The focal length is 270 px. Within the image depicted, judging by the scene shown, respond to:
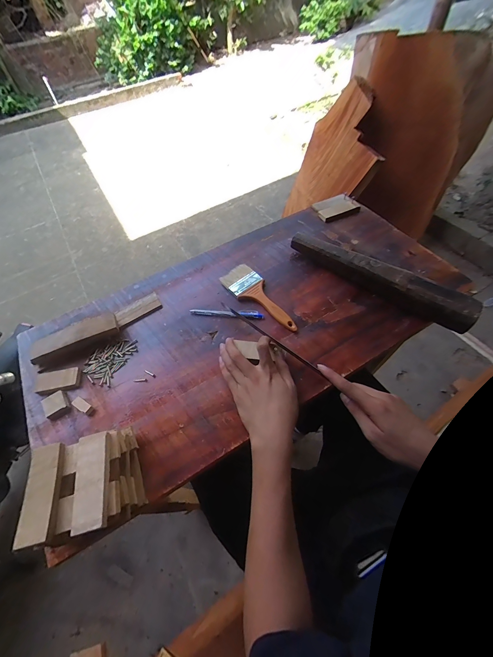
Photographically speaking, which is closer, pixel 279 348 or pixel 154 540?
pixel 279 348

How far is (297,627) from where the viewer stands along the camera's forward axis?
0.292m

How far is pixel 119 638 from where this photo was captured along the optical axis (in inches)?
37.22

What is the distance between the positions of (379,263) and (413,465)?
13.82 inches

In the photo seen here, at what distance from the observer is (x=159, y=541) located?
42.05 inches

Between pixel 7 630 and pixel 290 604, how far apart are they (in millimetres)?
1339

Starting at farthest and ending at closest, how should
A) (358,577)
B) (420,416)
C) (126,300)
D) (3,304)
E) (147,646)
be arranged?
(3,304) → (420,416) → (147,646) → (126,300) → (358,577)

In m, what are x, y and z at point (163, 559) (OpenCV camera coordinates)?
(-0.321, 0.891, 1.047)

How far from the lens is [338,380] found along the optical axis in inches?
15.97

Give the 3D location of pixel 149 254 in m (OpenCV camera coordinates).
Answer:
(-0.739, -0.567, 2.068)

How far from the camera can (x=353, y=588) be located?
350 mm

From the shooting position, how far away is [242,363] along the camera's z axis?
1.407 feet

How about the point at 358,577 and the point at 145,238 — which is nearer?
the point at 358,577

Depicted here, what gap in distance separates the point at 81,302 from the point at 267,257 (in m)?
1.701

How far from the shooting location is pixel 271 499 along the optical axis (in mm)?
336

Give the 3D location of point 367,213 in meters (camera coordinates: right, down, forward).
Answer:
(0.309, -0.294, 0.693)

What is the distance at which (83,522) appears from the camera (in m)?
0.285

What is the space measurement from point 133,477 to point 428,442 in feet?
1.299

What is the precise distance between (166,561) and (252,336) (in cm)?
108.7

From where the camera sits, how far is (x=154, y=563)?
104.6 centimetres

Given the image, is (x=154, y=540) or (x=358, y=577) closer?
(x=358, y=577)

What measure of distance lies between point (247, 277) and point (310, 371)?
0.226 metres

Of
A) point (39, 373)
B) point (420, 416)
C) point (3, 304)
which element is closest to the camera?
point (39, 373)
